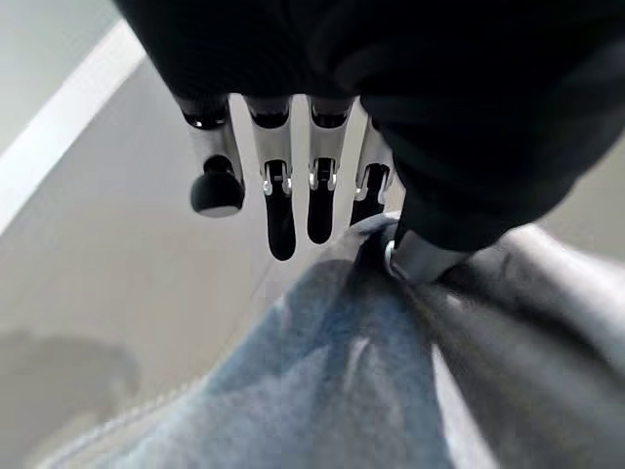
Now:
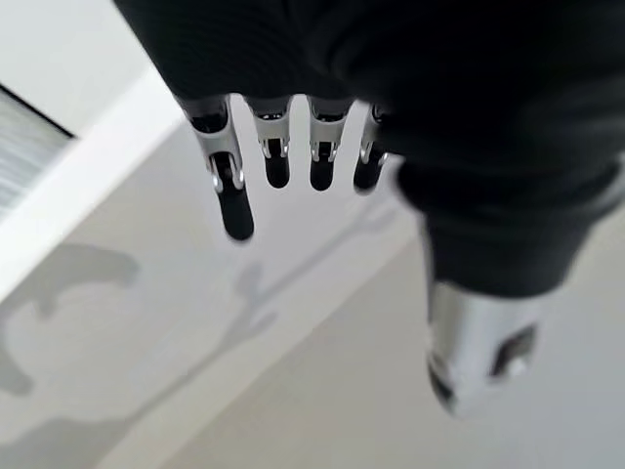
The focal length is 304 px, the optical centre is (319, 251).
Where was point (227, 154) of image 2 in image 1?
on the gripper
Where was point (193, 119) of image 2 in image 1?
on the gripper
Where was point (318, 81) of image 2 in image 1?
on the gripper
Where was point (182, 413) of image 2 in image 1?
out of view
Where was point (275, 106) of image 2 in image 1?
on the gripper
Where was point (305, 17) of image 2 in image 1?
on the gripper
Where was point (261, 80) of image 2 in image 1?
on the gripper
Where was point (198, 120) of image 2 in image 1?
on the gripper
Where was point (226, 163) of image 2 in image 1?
on the gripper
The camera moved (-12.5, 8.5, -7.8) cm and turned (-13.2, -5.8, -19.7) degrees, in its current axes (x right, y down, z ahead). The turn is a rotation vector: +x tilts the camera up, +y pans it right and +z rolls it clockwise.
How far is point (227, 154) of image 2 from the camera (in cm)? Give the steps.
In image 1: it moves with the camera, so can't triangulate
Depth by eye ≈ 13.9 cm
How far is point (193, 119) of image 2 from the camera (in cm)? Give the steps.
In image 1: it moves with the camera, so can't triangulate
Depth by eye ≈ 11.1 cm
